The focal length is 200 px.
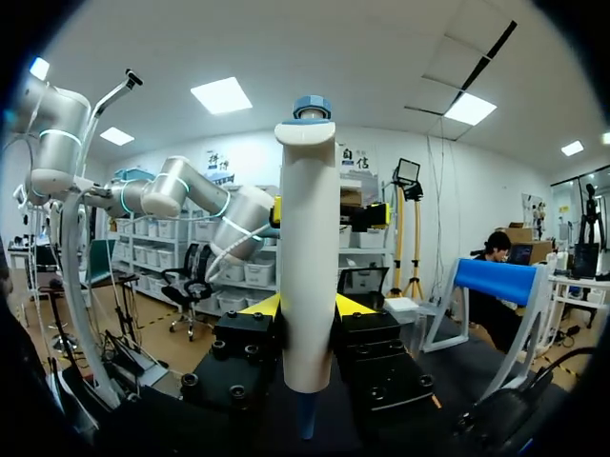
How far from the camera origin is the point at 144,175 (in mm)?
2491

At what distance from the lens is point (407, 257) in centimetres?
233.5

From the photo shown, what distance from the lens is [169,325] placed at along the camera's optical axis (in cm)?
162.6

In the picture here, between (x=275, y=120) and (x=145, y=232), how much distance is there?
99.76 inches

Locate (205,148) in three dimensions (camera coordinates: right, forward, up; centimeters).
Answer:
(-168.1, 280.0, 120.8)

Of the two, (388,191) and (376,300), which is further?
(388,191)

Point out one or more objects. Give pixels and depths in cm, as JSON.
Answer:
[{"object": "pipette", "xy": [307, 258], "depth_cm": 7.7}]

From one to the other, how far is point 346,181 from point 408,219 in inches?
39.93

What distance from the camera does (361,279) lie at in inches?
75.83

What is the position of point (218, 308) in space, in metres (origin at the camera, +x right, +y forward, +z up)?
(-1.065, 2.048, -1.023)

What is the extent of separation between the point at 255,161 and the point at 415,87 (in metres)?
2.265

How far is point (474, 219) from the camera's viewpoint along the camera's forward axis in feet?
7.653

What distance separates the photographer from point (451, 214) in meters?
2.379

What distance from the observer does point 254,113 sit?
2.329m

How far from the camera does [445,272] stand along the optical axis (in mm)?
2303

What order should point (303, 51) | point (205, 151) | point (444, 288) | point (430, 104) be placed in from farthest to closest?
point (205, 151), point (444, 288), point (430, 104), point (303, 51)

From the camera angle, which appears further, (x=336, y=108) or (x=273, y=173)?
(x=273, y=173)

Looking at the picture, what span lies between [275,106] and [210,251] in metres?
1.870
